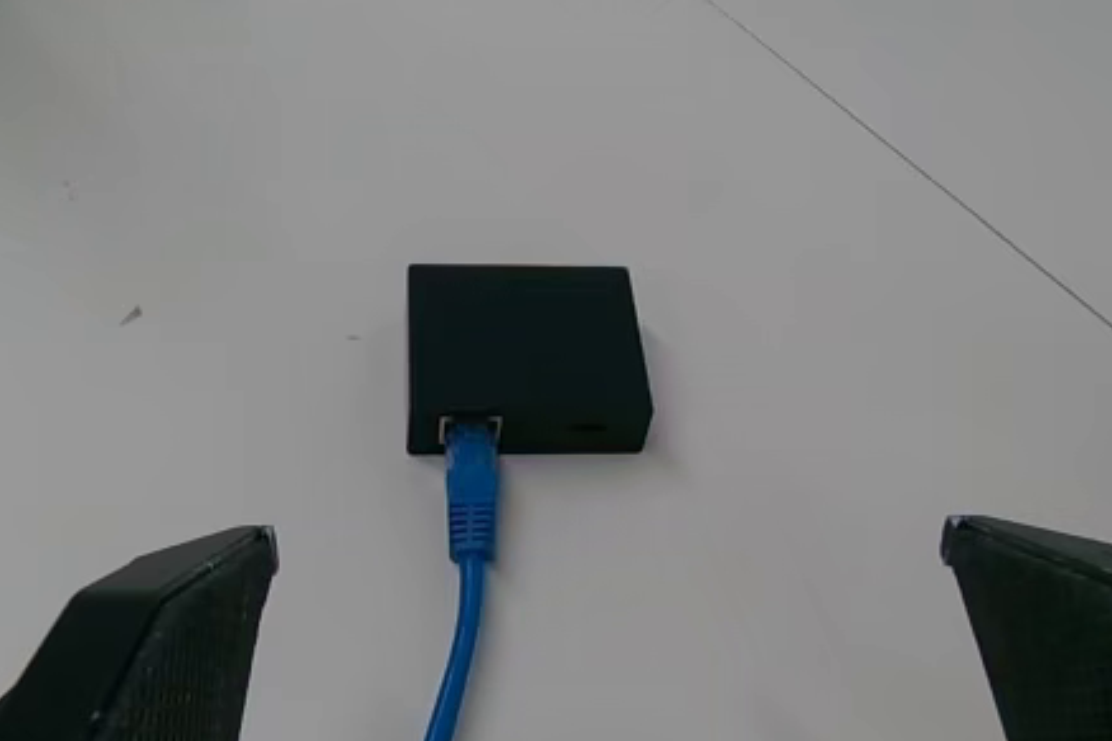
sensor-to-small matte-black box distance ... 221 mm.
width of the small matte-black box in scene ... 51 mm.
